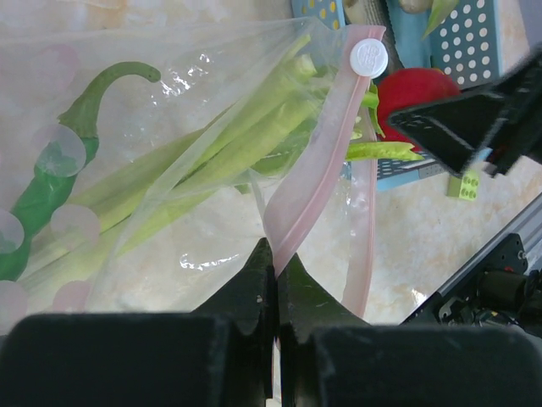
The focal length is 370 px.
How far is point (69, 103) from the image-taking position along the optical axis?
294 millimetres

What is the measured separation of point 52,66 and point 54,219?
12.1 centimetres

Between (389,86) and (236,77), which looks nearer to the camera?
(389,86)

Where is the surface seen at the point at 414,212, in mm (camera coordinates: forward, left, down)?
(469, -185, 11)

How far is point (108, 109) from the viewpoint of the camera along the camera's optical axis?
30.7 cm

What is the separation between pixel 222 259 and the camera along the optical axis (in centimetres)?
36.1

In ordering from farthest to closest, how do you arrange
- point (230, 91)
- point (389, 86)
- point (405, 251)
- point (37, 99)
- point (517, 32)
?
point (517, 32), point (405, 251), point (230, 91), point (389, 86), point (37, 99)

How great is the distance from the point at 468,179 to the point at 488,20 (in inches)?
7.55

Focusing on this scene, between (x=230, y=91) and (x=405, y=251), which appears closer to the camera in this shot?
(x=230, y=91)

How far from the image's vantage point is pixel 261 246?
137 millimetres

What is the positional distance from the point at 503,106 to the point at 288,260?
0.216 metres

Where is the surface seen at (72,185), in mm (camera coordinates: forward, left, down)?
(301, 163, -15)

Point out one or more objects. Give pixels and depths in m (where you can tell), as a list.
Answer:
- green pod (37,203): 0.291 m
- pink zipper (318,178): 0.129 m
- little white slider (368,58)
- leafy green stalks (240,153)
- zip-top bag (190,246): 0.347 m

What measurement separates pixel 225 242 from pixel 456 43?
1.154ft

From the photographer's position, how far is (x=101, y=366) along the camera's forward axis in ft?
0.102

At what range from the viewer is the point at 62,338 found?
3.3cm

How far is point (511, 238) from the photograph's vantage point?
551mm

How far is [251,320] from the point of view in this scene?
0.073 meters
